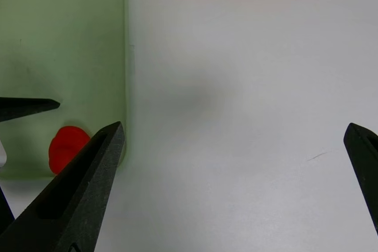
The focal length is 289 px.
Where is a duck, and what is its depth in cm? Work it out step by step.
Location: (64, 147)
Endpoints: (48, 163), (80, 128)
Size in the image = √((80 − 48)² + (163 − 128)²) = 47 px
Physical size ≈ 4.4 cm
Distance = focal length × physical size ÷ size in the image = 289 × 4.4 ÷ 47 = 27.1 cm
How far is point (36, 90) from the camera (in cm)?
30.3
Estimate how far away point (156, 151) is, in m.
0.307
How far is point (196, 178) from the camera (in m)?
0.308
